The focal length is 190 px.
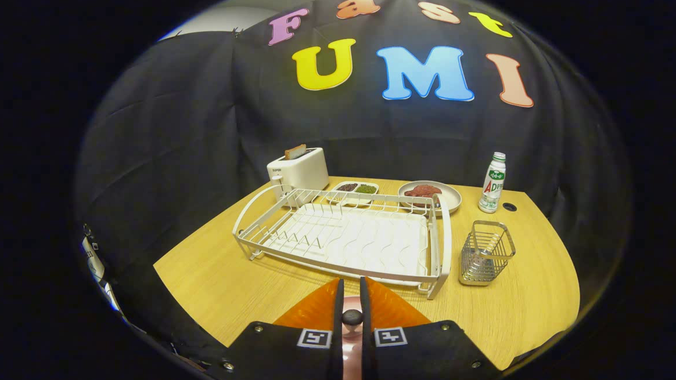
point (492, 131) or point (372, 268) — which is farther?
point (492, 131)

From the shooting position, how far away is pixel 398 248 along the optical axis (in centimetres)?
36.3

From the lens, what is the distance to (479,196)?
0.535 meters

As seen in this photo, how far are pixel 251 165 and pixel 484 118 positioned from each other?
113.8 cm

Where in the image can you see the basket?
[486,252]

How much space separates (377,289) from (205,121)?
40.07 inches

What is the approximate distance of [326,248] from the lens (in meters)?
0.391

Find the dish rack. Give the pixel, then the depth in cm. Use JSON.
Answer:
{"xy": [347, 238], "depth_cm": 41.8}

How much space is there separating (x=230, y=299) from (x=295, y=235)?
0.239 metres

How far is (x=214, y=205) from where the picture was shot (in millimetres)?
829

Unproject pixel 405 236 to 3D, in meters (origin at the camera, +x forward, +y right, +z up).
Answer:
(0.398, 0.152, -0.119)

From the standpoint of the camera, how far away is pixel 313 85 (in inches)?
27.49

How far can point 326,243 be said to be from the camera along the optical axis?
16.07 inches

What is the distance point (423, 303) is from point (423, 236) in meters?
0.191

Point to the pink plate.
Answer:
(352, 359)

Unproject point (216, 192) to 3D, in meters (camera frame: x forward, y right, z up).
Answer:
(0.840, -0.625, -0.003)

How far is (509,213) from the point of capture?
0.406 meters

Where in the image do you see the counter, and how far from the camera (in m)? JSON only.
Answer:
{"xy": [219, 278], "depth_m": 0.315}

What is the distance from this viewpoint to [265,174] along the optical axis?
0.986m

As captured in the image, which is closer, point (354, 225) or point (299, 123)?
point (354, 225)

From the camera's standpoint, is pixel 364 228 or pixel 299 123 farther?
pixel 299 123
